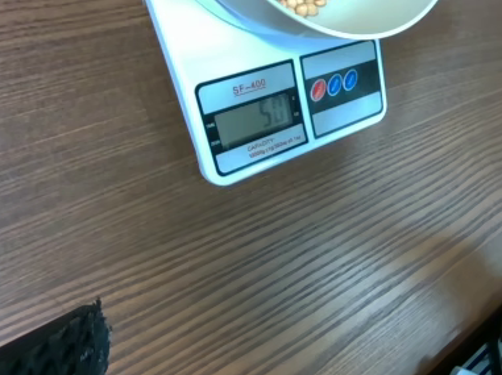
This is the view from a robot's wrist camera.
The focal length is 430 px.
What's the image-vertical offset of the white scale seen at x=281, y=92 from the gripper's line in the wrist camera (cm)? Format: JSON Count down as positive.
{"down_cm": -0.4}
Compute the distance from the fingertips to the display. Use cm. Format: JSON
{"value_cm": 18.3}
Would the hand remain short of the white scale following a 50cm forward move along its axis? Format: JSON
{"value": false}
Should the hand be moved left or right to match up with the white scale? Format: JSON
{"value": "left"}
